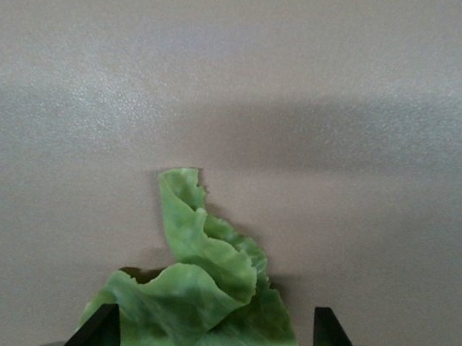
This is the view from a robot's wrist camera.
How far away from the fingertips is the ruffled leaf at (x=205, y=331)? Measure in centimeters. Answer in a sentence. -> The ruffled leaf at (x=205, y=331) sits 0.8 centimeters from the gripper's fingertips.
